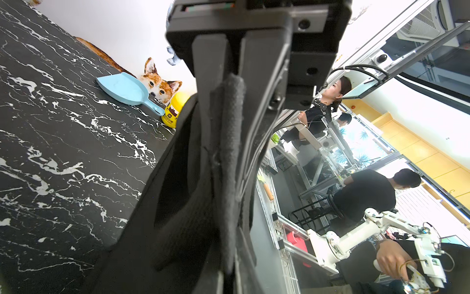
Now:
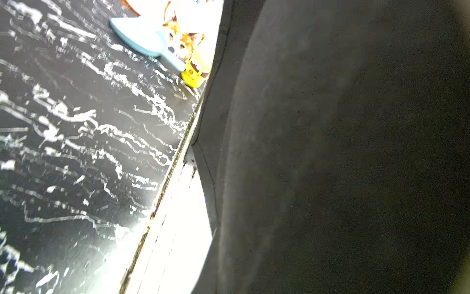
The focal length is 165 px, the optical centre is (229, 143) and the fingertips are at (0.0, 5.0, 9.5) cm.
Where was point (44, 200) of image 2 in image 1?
[35, 251]
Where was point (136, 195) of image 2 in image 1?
[119, 235]
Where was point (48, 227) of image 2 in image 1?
[39, 275]
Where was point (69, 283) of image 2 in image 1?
out of view
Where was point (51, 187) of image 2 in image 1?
[42, 238]
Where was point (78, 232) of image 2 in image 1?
[65, 277]
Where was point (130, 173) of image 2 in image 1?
[114, 216]
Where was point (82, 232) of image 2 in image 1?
[69, 277]
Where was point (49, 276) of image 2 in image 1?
out of view
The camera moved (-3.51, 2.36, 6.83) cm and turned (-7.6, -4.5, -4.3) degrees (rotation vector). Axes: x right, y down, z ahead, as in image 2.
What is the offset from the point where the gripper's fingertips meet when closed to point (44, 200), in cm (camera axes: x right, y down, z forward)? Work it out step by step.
Same point in image 1: (35, 251)
Lens distortion: small
Without the rotation = (35, 251) rotated by (7.6, 4.5, 4.3) degrees = (68, 203)
Parallax in x = 68 − 44 = 24 px
Pixels from centre = 68 − 229 = -161 px
Depth = (focal length × move right − pixels from centre × move ahead) ÷ parallax = (165 × (-3.51) − (-161) × 6.83) ÷ 24 = (-579.15 − (-1099.63)) ÷ 24 = 520.48 ÷ 24 = 21.7 cm
Right of the camera ≈ -24.5 cm
Down from the camera ≈ 7.2 cm
From the fingertips = (right, down, depth) − fingertips = (-24.5, 7.2, 21.7) − (0.0, 5.0, 9.5) = (-24.5, 2.2, 12.2) cm
Between the fingers? no
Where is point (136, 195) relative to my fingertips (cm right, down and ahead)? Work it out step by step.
Same point in image 1: (119, 235)
Lens distortion: small
Without the rotation = (119, 235) rotated by (7.6, 4.5, 4.3) degrees = (137, 198)
Parallax in y = 198 − 195 = 3 px, too small to triangulate
Depth by eye ≈ 28.7 cm
Right of the camera ≈ -16.3 cm
Down from the camera ≈ 8.5 cm
From the fingertips = (right, down, depth) − fingertips = (-16.3, 8.5, 28.7) − (0.0, 5.0, 9.5) = (-16.3, 3.5, 19.2) cm
Between the fingers? no
